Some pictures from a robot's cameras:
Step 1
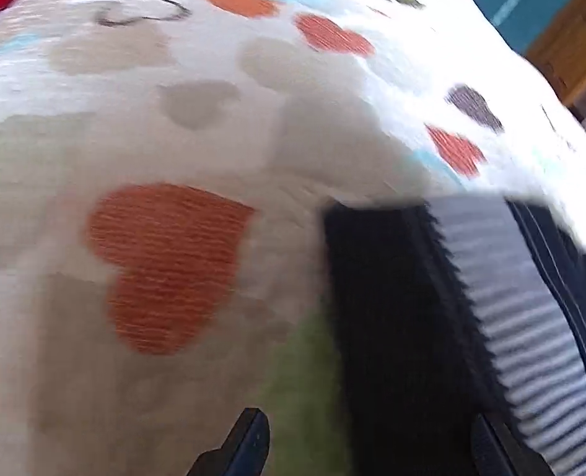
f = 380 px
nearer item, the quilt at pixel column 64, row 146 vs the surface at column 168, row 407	surface at column 168, row 407
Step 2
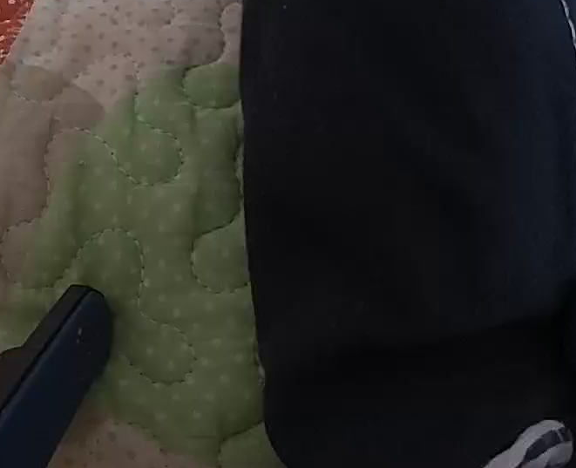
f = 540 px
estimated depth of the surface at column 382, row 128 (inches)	3.6
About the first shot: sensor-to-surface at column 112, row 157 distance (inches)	7.9
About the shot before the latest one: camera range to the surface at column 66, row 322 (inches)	5.6
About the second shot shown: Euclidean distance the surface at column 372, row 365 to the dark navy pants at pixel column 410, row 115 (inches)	1.8
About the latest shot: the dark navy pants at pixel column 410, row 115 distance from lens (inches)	3.6
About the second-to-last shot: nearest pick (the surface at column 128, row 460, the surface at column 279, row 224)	surface at column 128, row 460
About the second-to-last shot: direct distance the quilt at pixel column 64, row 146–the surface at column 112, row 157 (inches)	1.5
